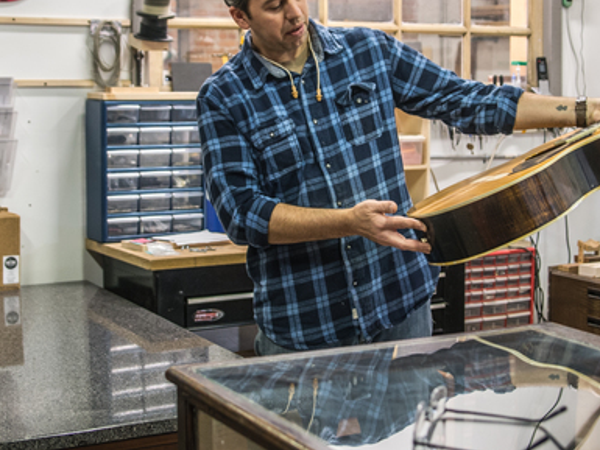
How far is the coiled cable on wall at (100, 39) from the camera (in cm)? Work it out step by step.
Edge pixels: (105, 20), (105, 89)
Real size ≈ 28.3 cm
Size in pixels = 89 - 20 = 69 px
Focal length ≈ 1000 px
Depth = focal length × real size / size in pixels = 1000 × 28.3 / 69 = 410.1 cm
